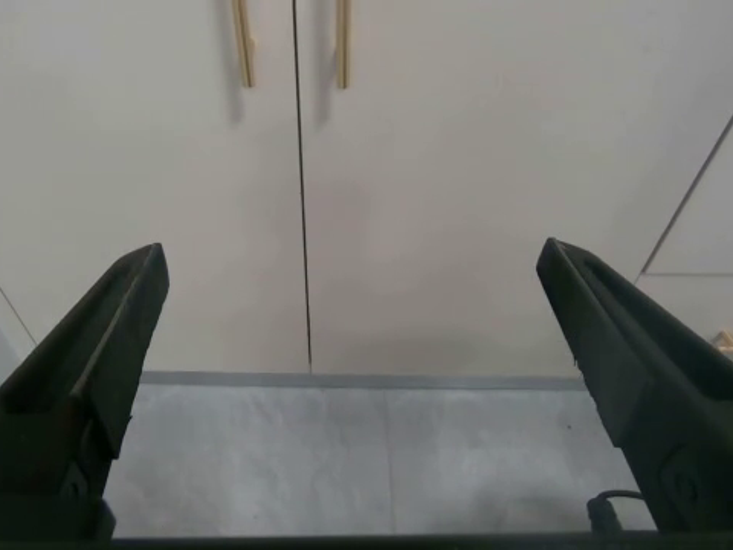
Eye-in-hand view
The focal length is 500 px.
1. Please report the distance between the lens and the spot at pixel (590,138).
46.8cm.
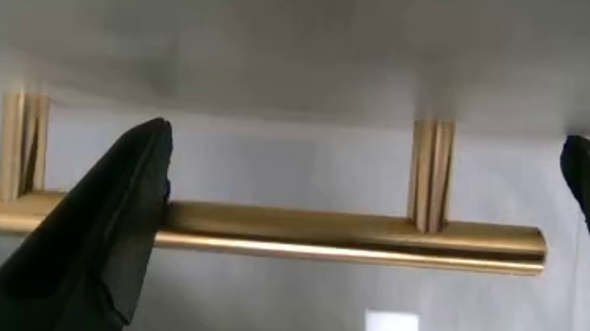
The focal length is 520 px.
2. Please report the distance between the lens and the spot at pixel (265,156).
50.6cm.
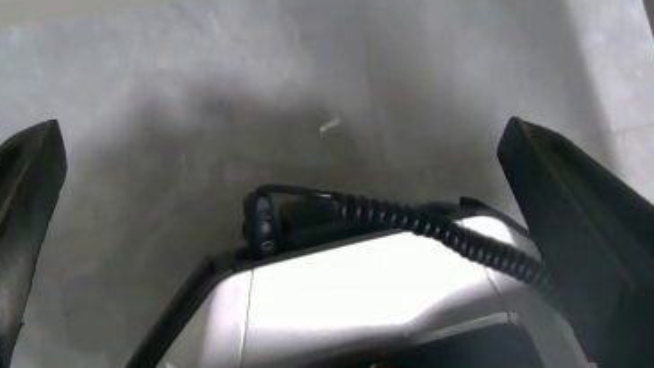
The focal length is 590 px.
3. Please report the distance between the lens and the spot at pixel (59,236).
61.1cm.
